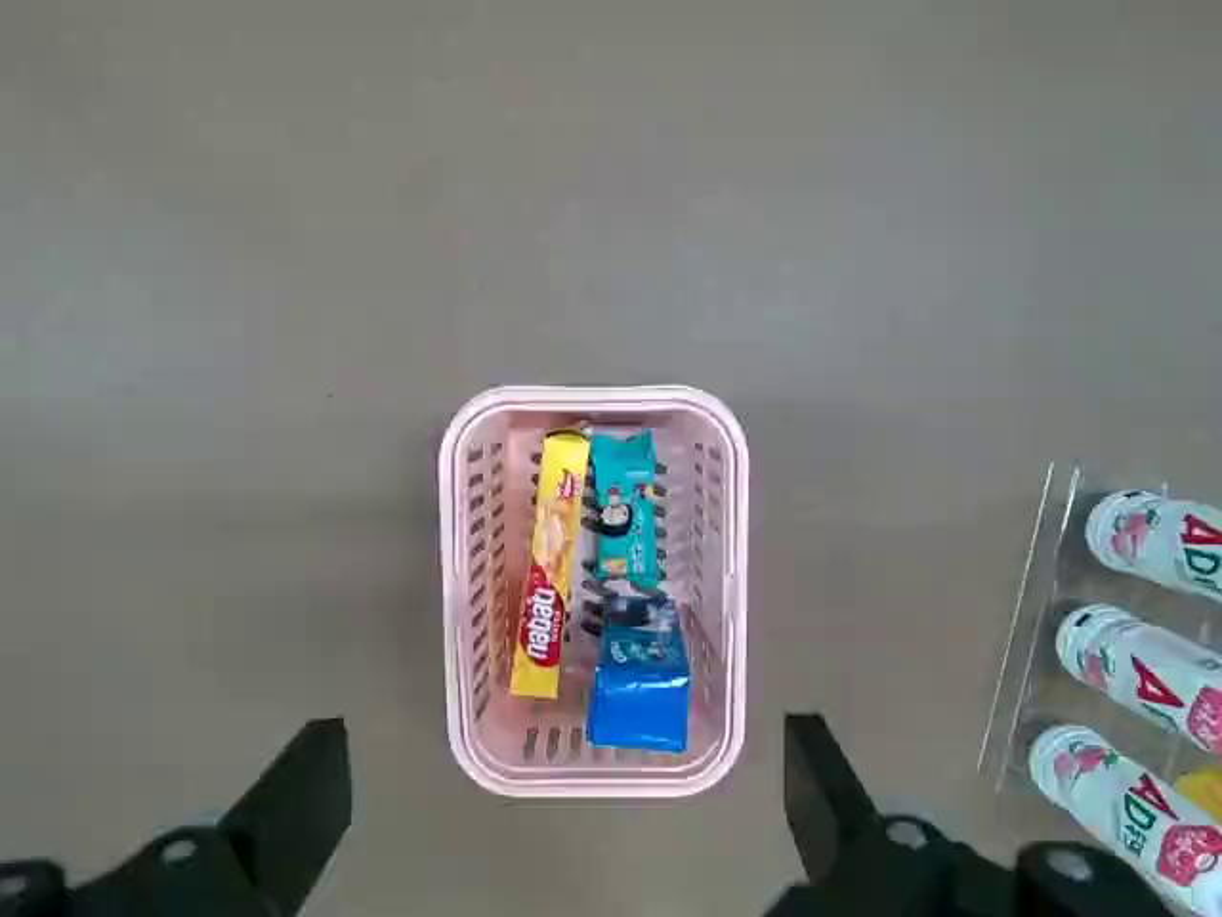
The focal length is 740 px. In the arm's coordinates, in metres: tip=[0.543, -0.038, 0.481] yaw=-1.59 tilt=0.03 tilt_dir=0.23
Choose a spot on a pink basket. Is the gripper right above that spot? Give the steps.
Pink basket: at (478, 575)
Spot straight below the gripper: (609, 483)
Gap right in the image ≈ -0.094 m
Gap up in the image ≈ -0.057 m
Image right, in the arm's axes = (cos(yaw), sin(yaw)) = (cos(-1.59), sin(-1.59)) = (-0.019, -1.000)
Image up, in the arm's axes = (-sin(yaw), cos(yaw)) = (1.000, -0.019)
Move = gap right × image right + gap up × image up = -0.094 × (-0.019, -1.000) + (-0.057) × (1.000, -0.019) = (-0.055, 0.095) m
New position = tip + move = (0.543, -0.038) + (-0.055, 0.095) = (0.488, 0.057) m
Distance to move = √((-0.055)² + 0.095²) = 0.110 m
Lined up (within 0.02 m)? 0.110 ≥ 0.02, so no
